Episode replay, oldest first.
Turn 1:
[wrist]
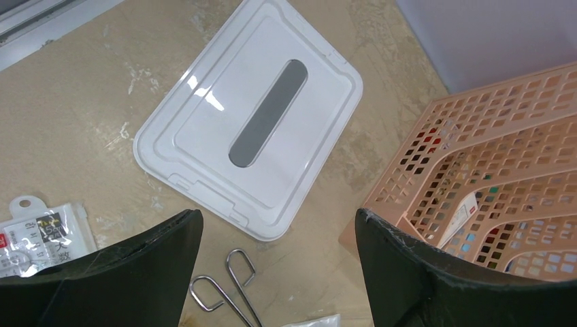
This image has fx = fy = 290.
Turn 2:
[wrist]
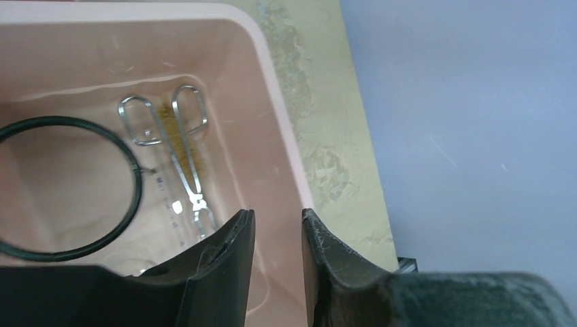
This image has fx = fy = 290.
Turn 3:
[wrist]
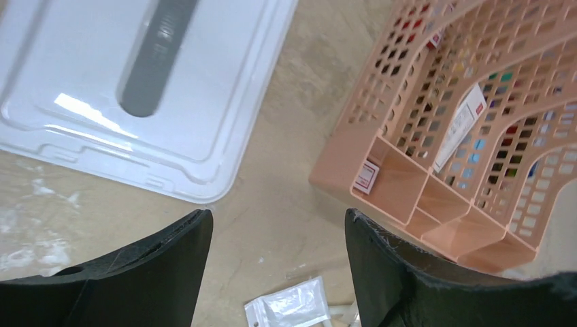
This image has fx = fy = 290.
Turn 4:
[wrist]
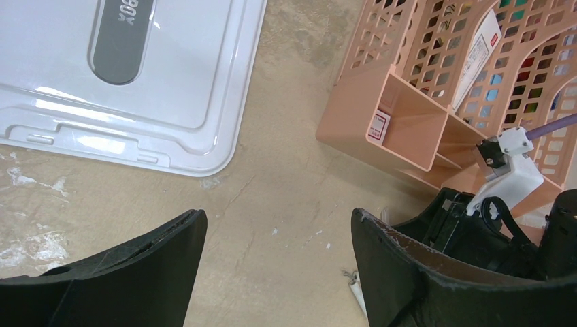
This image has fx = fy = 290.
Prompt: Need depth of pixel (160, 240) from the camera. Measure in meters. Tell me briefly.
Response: About 0.099 m from the camera.

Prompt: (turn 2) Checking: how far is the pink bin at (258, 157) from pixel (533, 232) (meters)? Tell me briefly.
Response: My estimate is 0.356 m.

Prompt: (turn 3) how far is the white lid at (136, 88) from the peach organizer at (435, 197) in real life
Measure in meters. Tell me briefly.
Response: Roughly 0.358 m.

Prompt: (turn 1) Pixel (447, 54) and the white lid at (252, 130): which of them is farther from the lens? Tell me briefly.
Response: That's pixel (447, 54).

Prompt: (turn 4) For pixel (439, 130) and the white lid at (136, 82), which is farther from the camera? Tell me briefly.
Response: That's pixel (439, 130).

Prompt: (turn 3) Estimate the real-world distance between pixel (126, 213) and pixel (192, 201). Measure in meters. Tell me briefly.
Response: Somewhere around 0.062 m.

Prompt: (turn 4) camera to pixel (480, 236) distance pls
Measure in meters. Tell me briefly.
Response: Maybe 0.245 m.

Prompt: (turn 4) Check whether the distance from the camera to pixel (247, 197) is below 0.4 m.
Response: yes

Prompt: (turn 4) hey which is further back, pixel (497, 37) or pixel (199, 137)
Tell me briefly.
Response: That would be pixel (497, 37).

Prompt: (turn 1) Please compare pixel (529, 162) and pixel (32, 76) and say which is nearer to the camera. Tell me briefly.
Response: Pixel (32, 76) is closest.

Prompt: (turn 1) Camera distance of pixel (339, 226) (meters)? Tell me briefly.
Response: Roughly 0.441 m.

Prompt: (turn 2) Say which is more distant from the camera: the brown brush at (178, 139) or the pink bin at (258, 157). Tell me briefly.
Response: The brown brush is further away.

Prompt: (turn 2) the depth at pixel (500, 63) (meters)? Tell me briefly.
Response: 0.341 m from the camera.

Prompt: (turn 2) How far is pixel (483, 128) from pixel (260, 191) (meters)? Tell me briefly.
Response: Estimated: 0.301 m.

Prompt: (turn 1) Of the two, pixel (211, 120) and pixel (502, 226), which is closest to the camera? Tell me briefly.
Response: That's pixel (211, 120).

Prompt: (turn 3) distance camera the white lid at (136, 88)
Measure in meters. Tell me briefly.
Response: I'd say 0.263 m.

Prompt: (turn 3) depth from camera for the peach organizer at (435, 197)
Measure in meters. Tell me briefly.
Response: Its depth is about 0.370 m.

